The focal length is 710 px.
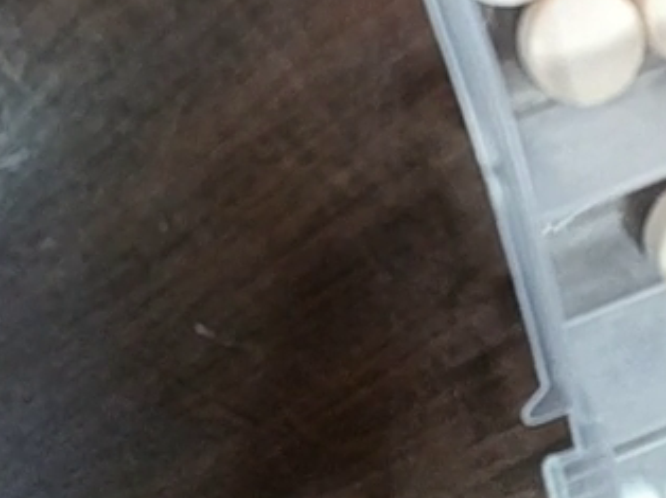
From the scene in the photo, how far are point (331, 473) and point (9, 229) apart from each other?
4.8 centimetres

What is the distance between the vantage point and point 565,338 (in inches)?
3.07

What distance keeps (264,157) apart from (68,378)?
3.6cm

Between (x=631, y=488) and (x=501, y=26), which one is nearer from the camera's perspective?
(x=501, y=26)

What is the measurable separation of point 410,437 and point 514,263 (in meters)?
0.026

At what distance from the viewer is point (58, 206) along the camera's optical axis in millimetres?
69

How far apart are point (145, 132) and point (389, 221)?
26 millimetres

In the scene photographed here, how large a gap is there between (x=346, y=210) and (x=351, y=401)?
24mm

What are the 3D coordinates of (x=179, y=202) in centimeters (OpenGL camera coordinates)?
(-1.5, 0.5, -7.0)

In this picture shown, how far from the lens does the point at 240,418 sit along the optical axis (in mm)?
82

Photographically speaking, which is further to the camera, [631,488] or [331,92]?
[631,488]

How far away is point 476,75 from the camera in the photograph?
63 mm

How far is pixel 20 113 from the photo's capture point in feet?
0.212

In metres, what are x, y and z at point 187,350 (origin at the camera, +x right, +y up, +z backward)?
(-0.016, -0.011, -0.077)

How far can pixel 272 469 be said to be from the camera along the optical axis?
86 mm

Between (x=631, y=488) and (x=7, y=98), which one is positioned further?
(x=631, y=488)

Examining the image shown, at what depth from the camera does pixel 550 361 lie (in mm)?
80

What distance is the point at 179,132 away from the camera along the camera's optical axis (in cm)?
6.6

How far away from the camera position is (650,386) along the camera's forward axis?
0.263ft

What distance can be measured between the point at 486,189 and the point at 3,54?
49mm

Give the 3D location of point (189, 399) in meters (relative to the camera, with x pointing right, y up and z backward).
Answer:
(-0.016, -0.018, -0.081)
